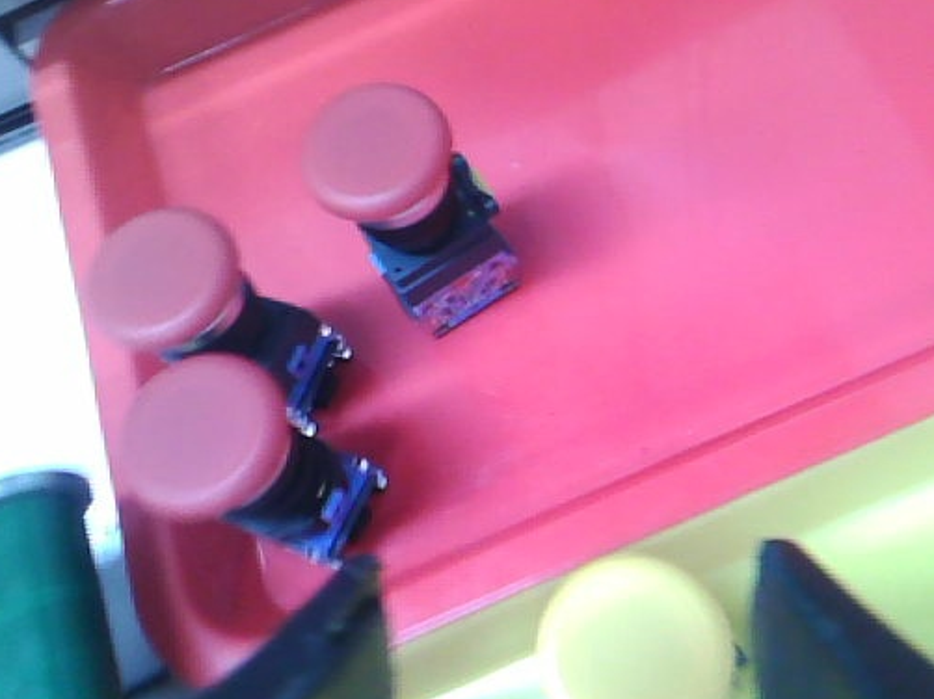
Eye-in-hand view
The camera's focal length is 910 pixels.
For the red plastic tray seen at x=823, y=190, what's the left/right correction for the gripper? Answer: 77 mm to the right
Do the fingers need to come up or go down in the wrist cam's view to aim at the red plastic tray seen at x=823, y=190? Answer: Up
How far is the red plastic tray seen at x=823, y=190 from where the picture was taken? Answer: 289 mm
